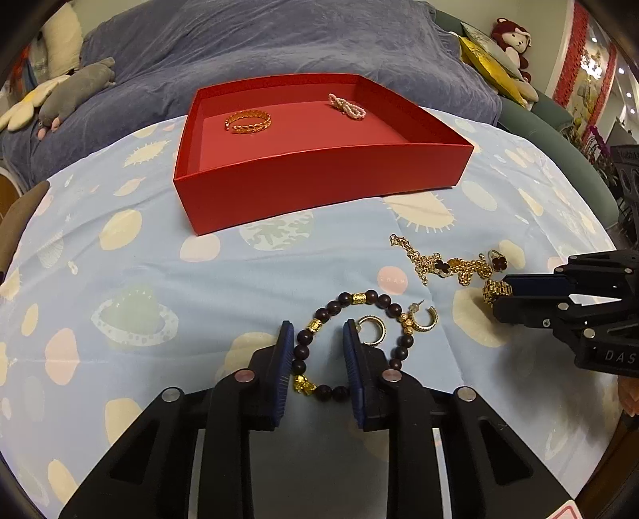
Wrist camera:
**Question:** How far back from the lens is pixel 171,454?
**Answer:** Pixel 171,454 sits about 4.2 cm away.

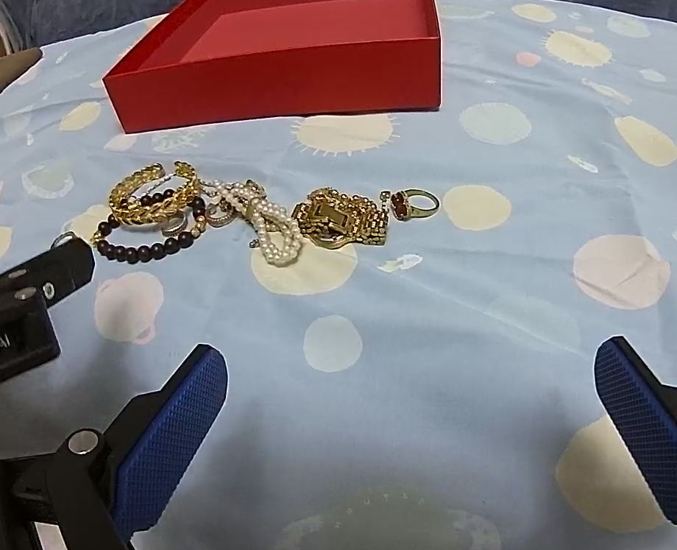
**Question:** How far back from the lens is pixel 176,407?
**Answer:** Pixel 176,407 sits about 9.2 cm away.

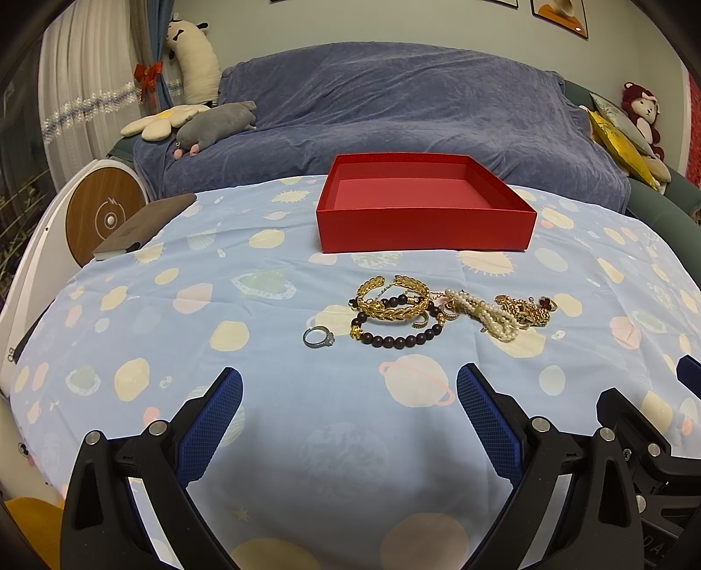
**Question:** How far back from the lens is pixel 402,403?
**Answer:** Pixel 402,403 sits about 15.7 cm away.

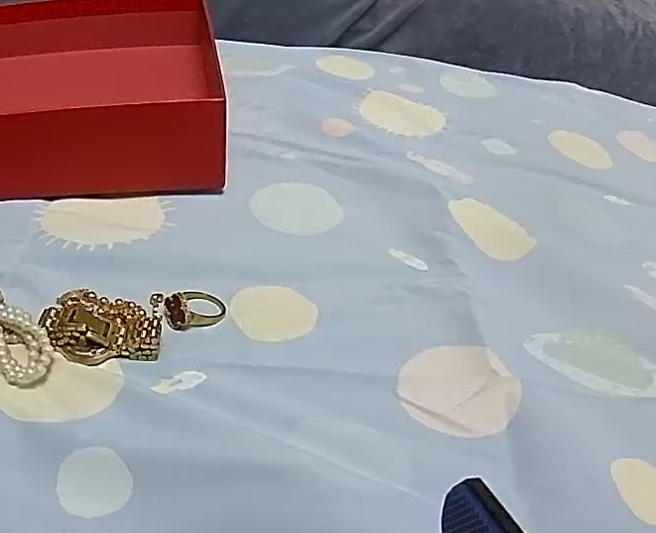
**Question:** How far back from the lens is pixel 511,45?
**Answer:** Pixel 511,45 sits about 93.1 cm away.

